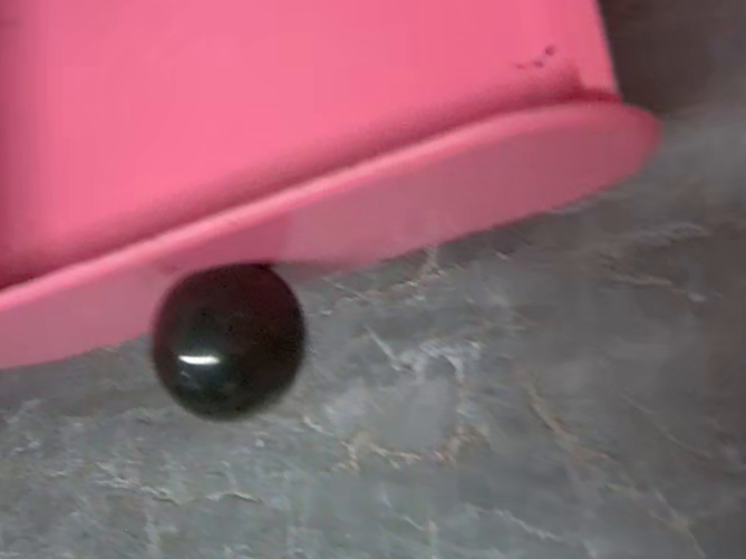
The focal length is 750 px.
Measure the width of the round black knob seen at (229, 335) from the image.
28mm
